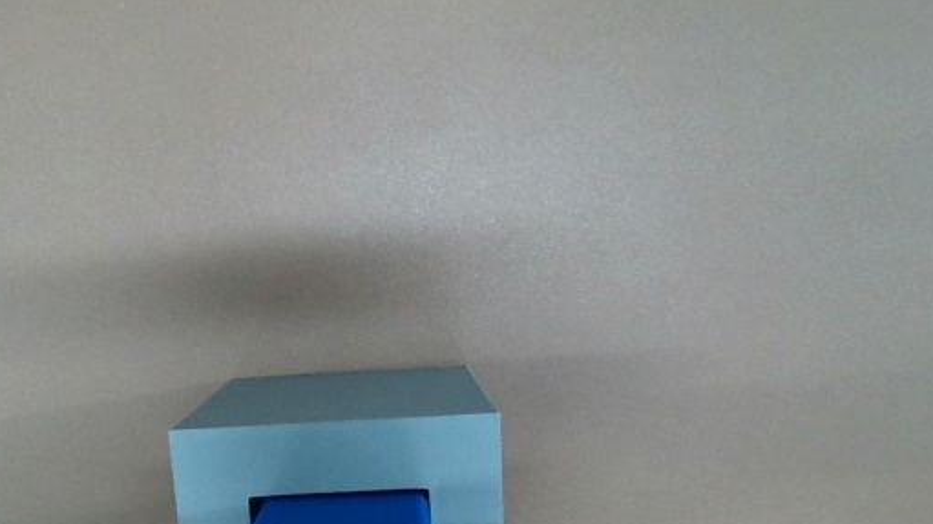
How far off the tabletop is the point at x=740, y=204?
About 0.000 m.
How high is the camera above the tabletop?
About 0.268 m.
